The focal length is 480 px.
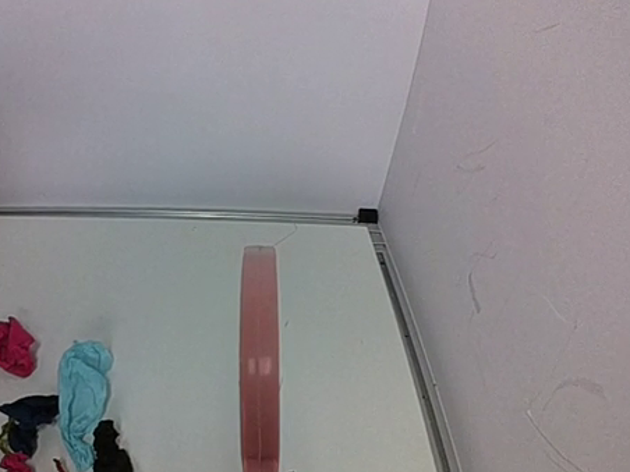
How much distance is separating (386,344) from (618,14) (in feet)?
1.359

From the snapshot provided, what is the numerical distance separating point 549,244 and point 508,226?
6.3cm

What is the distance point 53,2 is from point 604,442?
2.361 ft

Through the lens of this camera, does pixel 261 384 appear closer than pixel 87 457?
Yes

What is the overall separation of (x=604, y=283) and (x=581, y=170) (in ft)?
0.278

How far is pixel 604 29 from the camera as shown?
28.5 centimetres

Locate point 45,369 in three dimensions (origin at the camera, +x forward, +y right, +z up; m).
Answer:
(0.435, -0.283, -0.139)

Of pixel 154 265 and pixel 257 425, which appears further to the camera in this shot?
pixel 154 265

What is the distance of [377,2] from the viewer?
1.859 ft

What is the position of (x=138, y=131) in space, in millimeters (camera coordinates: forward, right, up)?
(631, -244, 150)

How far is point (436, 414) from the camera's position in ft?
1.561

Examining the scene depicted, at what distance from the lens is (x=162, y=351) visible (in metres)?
0.484

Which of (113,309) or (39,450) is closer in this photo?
(39,450)

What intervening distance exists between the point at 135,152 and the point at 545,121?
20.98 inches

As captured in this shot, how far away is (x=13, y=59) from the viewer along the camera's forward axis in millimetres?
525

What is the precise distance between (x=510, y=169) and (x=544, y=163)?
49 mm

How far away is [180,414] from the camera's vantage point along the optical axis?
1.403 feet

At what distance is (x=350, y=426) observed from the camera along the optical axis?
0.449 m

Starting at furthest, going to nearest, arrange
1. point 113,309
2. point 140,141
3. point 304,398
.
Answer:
point 140,141 > point 113,309 > point 304,398

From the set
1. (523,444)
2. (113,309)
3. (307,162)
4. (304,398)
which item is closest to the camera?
(523,444)

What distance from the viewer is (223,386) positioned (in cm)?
46.4

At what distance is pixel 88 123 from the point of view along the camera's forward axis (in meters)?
0.607

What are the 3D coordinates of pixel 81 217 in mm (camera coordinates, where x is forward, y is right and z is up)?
(643, -340, 30)
